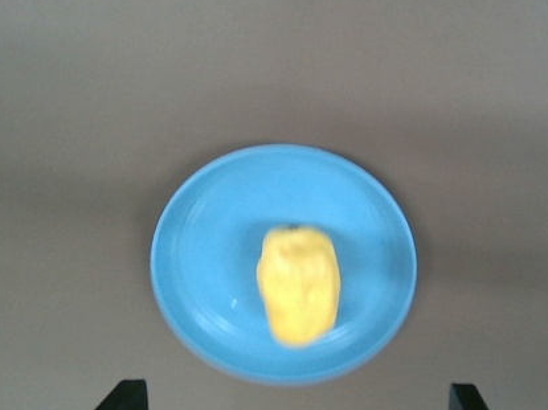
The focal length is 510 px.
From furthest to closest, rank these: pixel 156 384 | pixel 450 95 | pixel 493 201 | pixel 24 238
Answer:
1. pixel 156 384
2. pixel 24 238
3. pixel 493 201
4. pixel 450 95

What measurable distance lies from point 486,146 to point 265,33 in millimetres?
177

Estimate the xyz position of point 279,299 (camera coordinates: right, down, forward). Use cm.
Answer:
(0.5, 6.7, 36.4)

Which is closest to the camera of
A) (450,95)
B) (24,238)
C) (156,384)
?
(450,95)

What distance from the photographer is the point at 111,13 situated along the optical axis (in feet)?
1.172

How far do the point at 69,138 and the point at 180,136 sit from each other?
8.1 centimetres

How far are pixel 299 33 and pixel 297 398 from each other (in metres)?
0.306

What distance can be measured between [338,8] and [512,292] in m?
0.260

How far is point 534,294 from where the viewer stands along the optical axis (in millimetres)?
396

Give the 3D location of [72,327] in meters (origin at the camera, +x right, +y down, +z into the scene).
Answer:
(-0.166, 0.102, 0.446)

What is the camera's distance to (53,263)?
0.427 metres

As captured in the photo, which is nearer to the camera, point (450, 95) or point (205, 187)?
point (450, 95)

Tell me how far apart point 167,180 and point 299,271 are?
0.398 ft

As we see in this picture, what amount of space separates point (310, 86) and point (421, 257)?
158mm

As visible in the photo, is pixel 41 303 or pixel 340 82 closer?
pixel 340 82

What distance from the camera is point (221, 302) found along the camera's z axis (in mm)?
419

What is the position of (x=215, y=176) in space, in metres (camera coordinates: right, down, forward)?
(-0.041, -0.020, 0.378)

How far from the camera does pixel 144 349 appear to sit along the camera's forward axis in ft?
1.468

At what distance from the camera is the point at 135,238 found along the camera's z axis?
412mm

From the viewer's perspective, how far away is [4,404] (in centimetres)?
47.9

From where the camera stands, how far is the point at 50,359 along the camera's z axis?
45.9cm

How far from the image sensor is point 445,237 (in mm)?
387

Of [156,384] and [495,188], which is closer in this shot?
[495,188]
